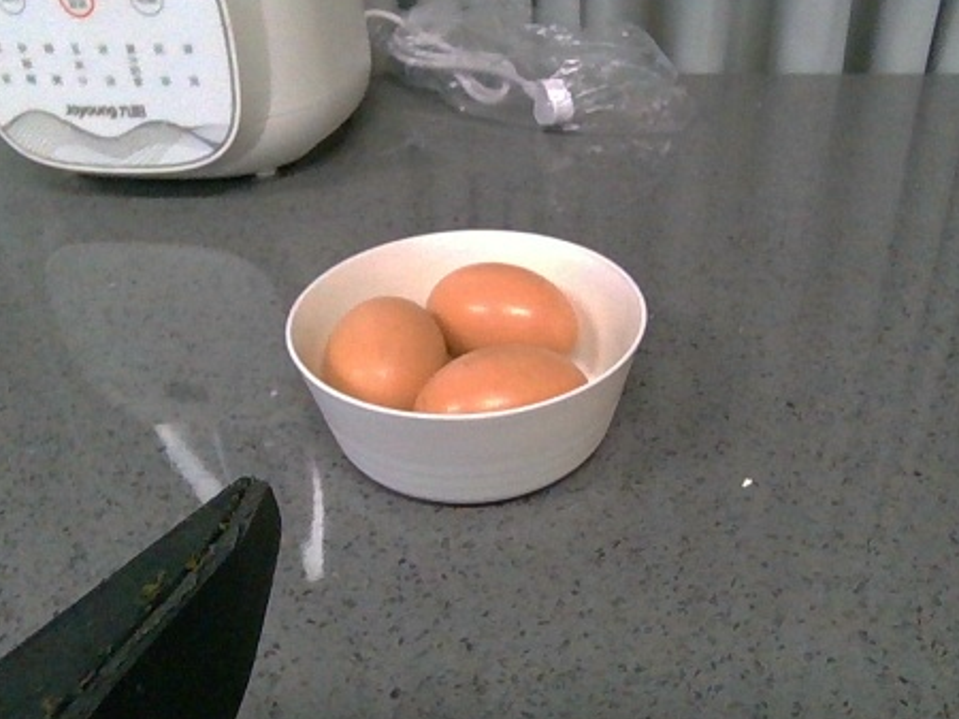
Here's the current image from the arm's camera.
what's the side-to-side gap from the fingers to the top egg at pixel (486, 301)
Give it in inches.

Left: 1.1 inches.

What distance lies between the white bowl at pixel (448, 459) and the tips of the gripper (inches)?

5.9 inches.

fingertips to the top egg at pixel (486, 301), forward component along the approach axis only (inches)?

7.3 inches.

